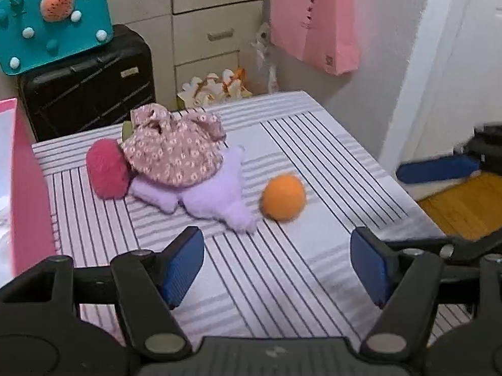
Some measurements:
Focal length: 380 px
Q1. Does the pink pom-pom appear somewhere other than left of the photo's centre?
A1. no

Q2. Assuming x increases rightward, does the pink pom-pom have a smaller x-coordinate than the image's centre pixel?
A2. yes

